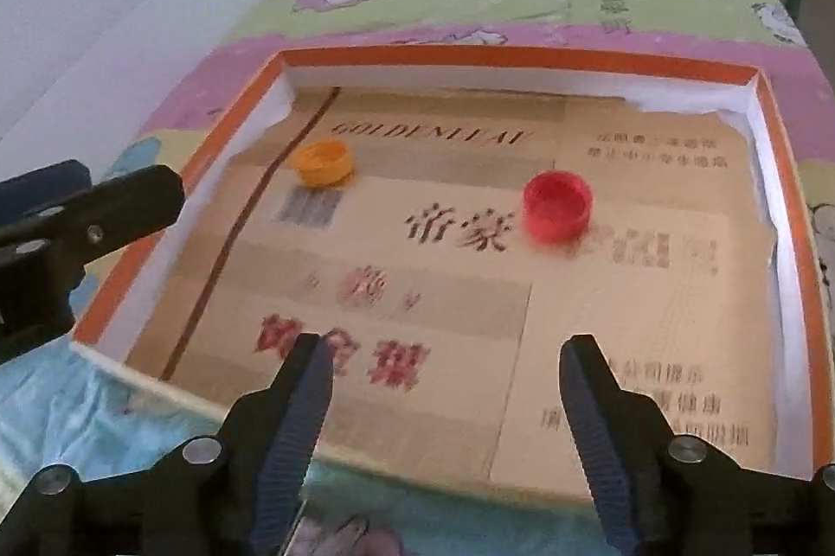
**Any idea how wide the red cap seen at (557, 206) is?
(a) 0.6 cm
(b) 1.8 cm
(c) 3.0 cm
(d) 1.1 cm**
(c) 3.0 cm

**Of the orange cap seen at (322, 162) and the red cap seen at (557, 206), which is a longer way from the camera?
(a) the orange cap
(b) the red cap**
(a) the orange cap

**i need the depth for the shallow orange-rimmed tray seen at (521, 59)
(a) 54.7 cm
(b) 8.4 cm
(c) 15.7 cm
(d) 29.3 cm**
(d) 29.3 cm

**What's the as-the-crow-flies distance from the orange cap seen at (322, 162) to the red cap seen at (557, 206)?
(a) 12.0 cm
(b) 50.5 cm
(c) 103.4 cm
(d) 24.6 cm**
(a) 12.0 cm

